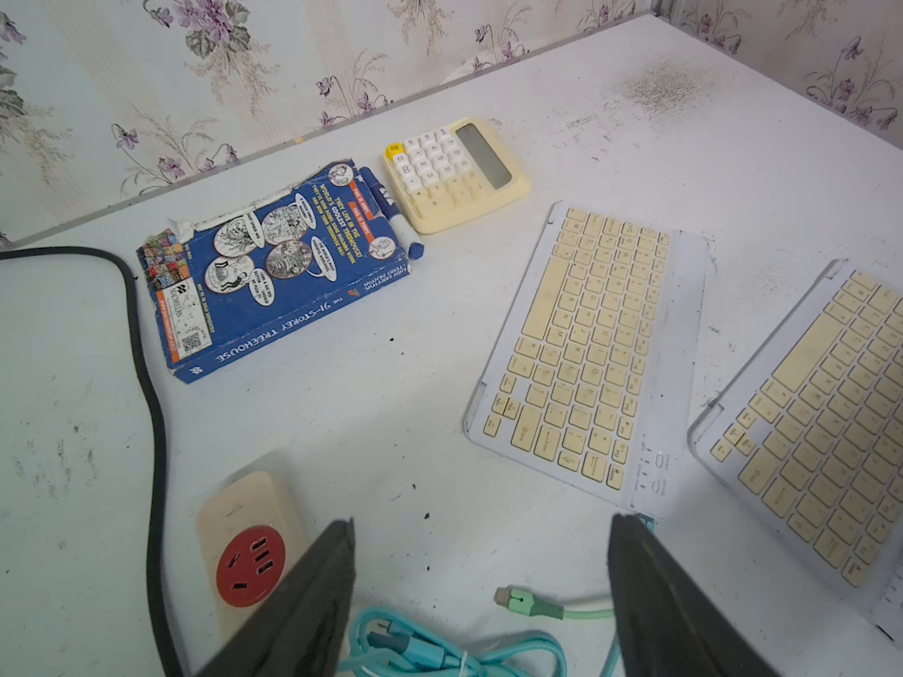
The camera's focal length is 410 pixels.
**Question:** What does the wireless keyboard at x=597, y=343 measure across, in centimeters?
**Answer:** Just about 14.7 cm.

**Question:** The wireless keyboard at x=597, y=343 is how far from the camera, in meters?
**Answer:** Close to 0.326 m.

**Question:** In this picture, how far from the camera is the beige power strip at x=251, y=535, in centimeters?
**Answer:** It's roughly 23.6 cm from the lens.

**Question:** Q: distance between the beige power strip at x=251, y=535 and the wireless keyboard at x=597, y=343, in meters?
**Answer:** approx 0.259 m

